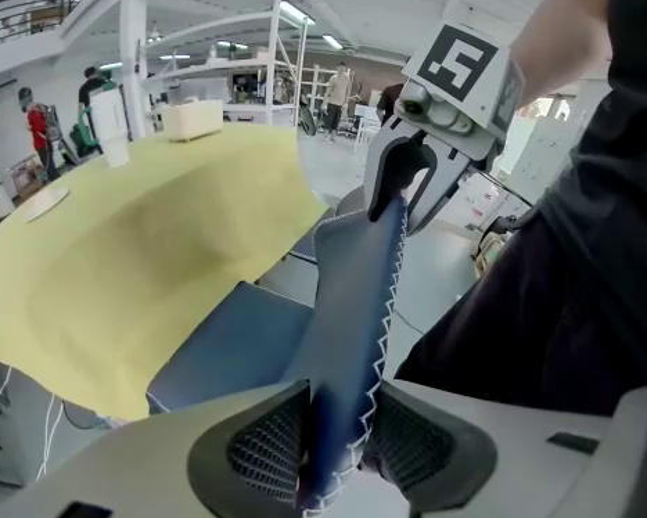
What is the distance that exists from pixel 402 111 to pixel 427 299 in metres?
1.335

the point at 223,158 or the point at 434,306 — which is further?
the point at 434,306

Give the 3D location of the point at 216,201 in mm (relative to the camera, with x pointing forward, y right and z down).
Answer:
(539, -292, -160)

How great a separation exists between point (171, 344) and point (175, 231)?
0.894ft

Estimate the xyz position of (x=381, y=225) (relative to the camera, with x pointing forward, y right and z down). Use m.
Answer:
(0.205, 0.058, -0.035)

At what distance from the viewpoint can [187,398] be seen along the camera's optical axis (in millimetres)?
358

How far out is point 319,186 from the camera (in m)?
2.992

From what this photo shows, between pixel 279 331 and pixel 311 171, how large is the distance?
3.350 metres

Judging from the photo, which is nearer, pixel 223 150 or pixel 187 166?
pixel 187 166

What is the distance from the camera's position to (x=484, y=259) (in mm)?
1391

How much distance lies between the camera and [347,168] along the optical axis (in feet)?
12.218

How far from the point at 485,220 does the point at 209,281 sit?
10.696ft

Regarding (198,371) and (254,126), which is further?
(254,126)

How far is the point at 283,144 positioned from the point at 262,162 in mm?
186

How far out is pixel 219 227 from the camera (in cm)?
56.4

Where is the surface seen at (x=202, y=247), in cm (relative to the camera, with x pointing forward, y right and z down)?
(52.6, -32.4, -3.5)

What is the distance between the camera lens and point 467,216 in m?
2.766

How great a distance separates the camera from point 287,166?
886mm

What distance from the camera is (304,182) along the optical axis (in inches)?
40.00

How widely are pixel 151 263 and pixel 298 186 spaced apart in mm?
716

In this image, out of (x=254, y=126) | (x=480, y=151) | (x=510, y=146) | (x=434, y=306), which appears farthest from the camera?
(x=510, y=146)

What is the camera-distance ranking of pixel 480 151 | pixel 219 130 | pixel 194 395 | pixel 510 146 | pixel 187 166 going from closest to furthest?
1. pixel 480 151
2. pixel 194 395
3. pixel 187 166
4. pixel 219 130
5. pixel 510 146

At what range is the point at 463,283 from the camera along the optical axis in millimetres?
1404
